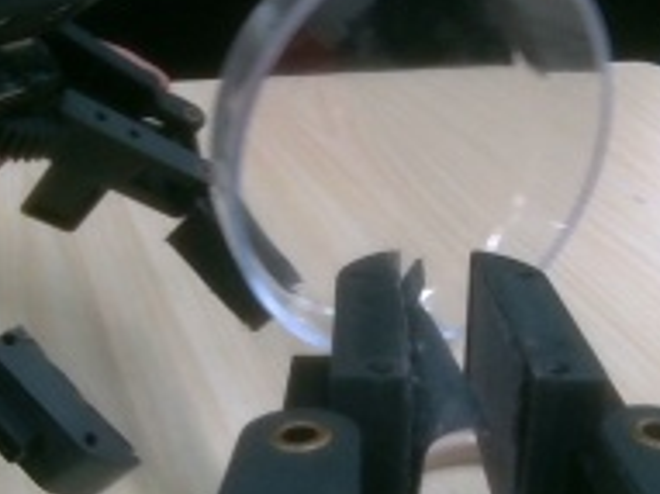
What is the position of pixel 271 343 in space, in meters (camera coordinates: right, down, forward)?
(-0.023, 0.039, 0.300)

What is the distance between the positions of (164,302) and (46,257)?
57 mm

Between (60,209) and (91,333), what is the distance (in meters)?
0.081

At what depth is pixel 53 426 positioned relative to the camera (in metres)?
0.154

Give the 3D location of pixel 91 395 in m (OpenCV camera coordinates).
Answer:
(-0.083, 0.052, 0.267)

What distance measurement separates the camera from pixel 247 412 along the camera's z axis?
26.9cm

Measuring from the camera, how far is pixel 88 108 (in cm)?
20.7

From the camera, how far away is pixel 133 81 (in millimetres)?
224

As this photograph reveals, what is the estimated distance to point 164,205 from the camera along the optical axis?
22.3 cm

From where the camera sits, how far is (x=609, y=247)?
390mm

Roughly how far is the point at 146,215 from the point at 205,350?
94mm

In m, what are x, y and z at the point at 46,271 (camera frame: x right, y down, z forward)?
(-0.117, 0.010, 0.318)

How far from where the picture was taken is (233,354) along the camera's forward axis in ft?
0.962

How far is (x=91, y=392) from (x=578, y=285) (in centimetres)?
22.7

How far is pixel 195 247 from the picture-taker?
0.228 meters

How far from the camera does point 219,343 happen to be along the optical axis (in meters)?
0.296
